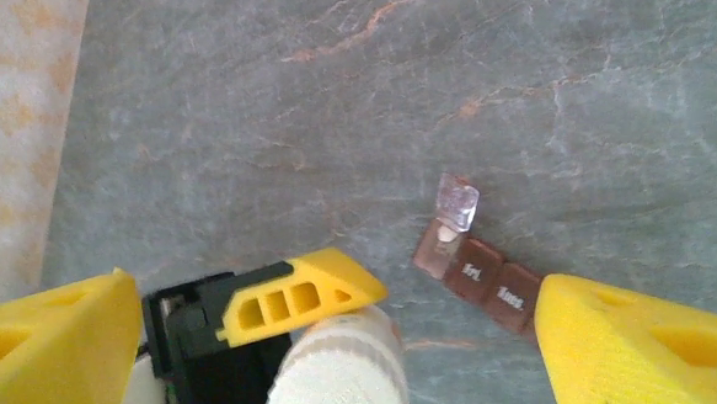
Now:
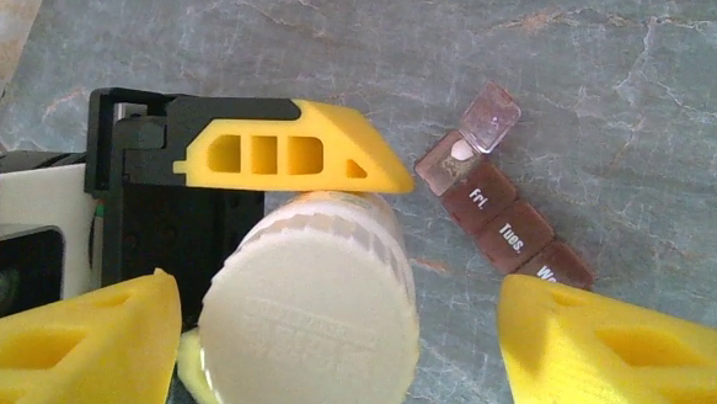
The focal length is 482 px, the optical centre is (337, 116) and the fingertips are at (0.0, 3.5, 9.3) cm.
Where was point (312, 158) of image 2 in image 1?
[311, 296]
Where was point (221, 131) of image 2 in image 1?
[243, 298]
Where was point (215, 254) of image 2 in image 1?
[263, 391]
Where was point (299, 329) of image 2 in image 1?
out of view
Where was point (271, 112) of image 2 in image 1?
[273, 274]
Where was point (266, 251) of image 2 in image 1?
[295, 378]
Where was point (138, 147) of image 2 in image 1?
[187, 330]
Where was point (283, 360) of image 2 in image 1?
out of view
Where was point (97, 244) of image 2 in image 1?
out of view
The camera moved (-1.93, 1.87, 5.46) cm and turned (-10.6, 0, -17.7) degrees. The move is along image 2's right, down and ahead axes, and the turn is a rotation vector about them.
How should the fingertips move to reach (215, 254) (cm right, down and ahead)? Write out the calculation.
Match in image 1: (263, 391)
Lens distortion: too large to triangulate
Estimated depth: about 17.7 cm
Right of the camera = (x - centre x) * depth / focal length = (215 - 337) * 17.7 / 482 = -4.5 cm
Down from the camera = (y - centre y) * depth / focal length = (254 - 116) * 17.7 / 482 = 5.1 cm
Offset = (right, down, depth) - fingertips = (-4.5, 5.1, 17.7) - (0.0, 3.5, 9.3) = (-4.5, 1.6, 8.4) cm
Between the fingers? no
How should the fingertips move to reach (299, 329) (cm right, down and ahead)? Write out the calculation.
Match in image 1: out of view, so can't triangulate
Estimated depth: about 8.6 cm
Right of the camera = (x - centre x) * depth / focal length = (299 - 337) * 8.6 / 482 = -0.7 cm
Down from the camera = (y - centre y) * depth / focal length = (329 - 116) * 8.6 / 482 = 3.8 cm
Offset = (right, down, depth) - fingertips = (-0.7, 3.8, 8.6) - (0.0, 3.5, 9.3) = (-0.7, 0.3, -0.7) cm
Between the fingers? yes
